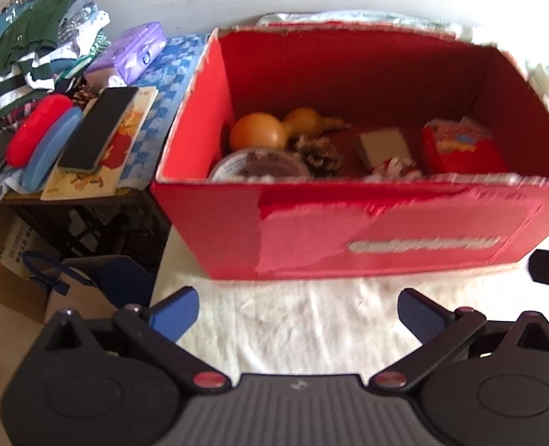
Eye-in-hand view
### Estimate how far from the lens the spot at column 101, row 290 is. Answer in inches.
29.0

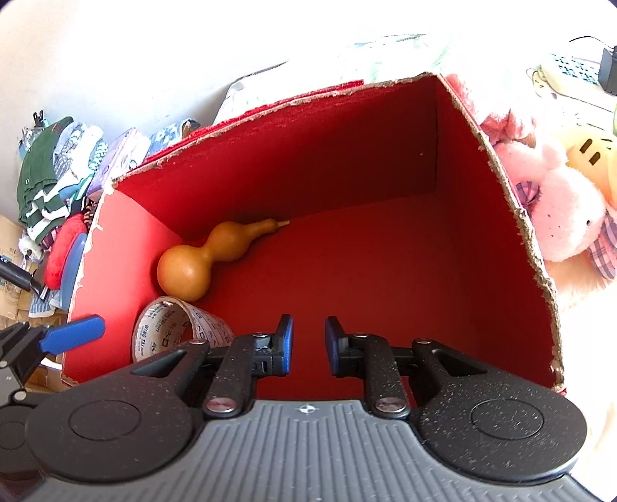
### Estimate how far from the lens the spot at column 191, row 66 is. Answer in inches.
19.6

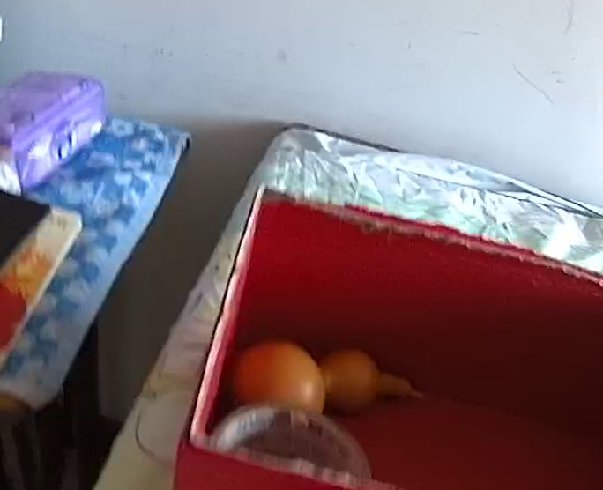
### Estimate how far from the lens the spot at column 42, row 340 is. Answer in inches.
17.5

